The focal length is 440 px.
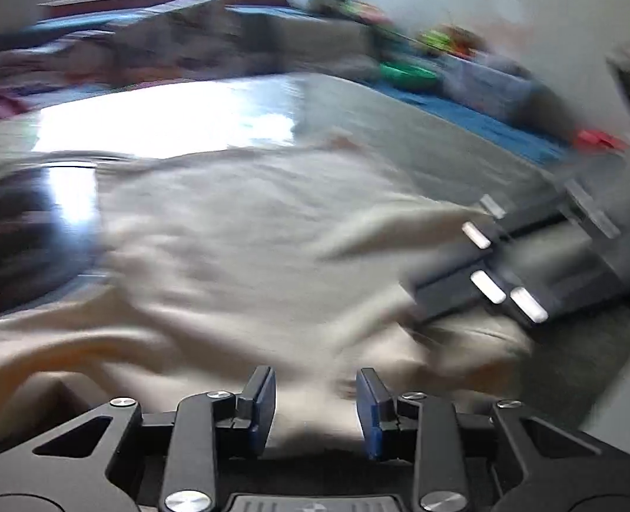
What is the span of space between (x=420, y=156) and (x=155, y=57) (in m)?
1.664

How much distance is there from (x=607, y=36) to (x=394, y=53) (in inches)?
50.97

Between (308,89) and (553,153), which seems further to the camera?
(553,153)

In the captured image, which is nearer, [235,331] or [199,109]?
[235,331]

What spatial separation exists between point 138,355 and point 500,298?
0.175m

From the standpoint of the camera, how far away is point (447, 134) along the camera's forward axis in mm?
607

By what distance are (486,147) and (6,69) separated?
5.822 ft

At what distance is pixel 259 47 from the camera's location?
6.995 feet

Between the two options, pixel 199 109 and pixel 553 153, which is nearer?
pixel 199 109

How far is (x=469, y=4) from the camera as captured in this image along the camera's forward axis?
213.6cm

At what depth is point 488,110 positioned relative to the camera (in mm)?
2018

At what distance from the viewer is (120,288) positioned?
23.3 cm

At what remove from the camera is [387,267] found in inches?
11.79

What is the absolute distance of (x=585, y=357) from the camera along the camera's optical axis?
25.0cm

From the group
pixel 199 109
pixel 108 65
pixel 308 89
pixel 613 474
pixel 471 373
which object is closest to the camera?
pixel 613 474

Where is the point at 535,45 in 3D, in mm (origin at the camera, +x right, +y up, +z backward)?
(1164, 1131, -1921)

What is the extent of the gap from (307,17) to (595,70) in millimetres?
1547

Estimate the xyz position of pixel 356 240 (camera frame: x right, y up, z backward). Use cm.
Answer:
(3.1, 1.1, -32.2)

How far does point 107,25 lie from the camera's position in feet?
5.251

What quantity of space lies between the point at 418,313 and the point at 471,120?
192.7 cm

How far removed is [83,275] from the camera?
10.52 inches

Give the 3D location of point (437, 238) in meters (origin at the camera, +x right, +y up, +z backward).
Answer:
(0.095, 0.014, -0.333)

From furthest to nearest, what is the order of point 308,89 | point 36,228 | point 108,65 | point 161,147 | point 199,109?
point 108,65, point 308,89, point 199,109, point 161,147, point 36,228
